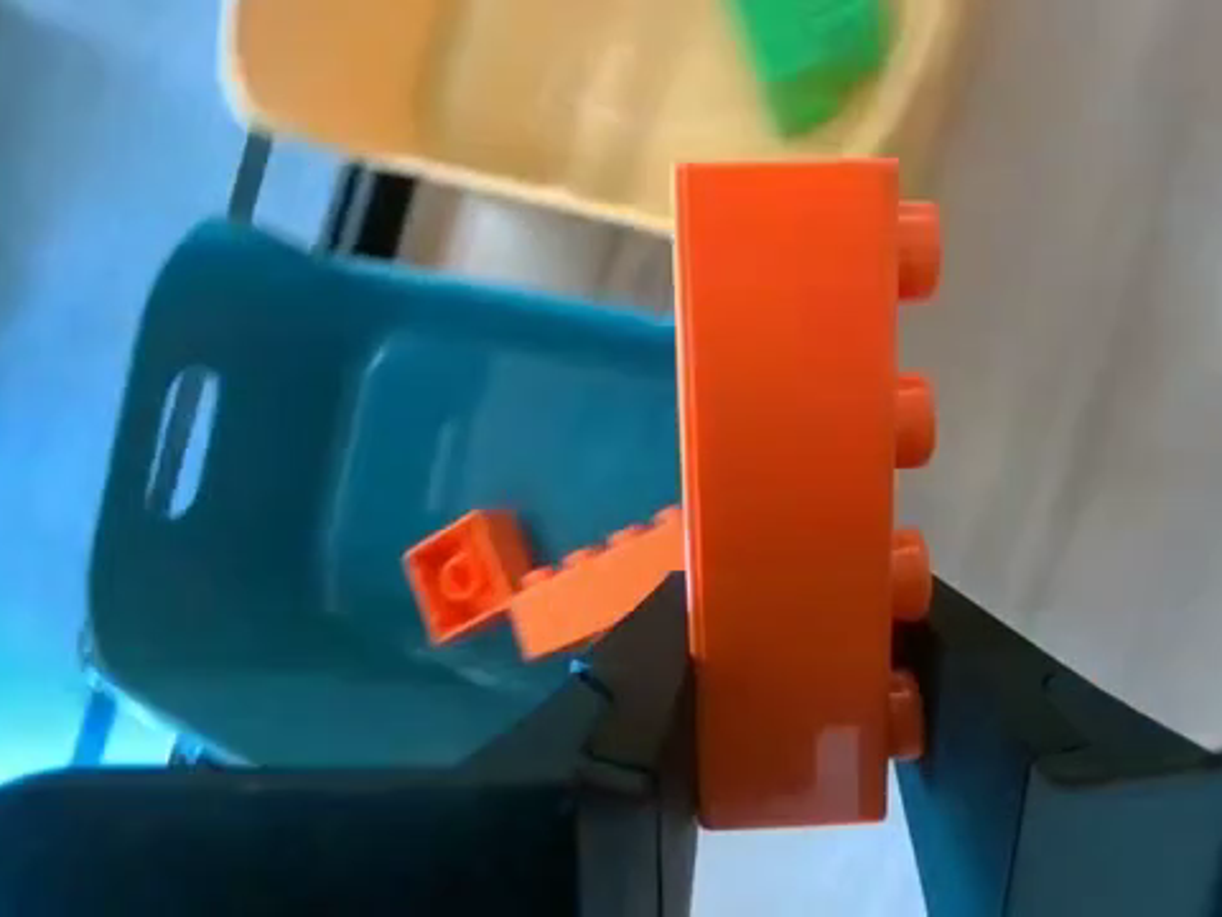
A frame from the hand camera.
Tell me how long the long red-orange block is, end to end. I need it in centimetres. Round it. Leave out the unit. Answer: 7
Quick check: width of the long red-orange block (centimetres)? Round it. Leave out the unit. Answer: 2
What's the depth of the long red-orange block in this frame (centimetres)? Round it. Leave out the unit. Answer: 8
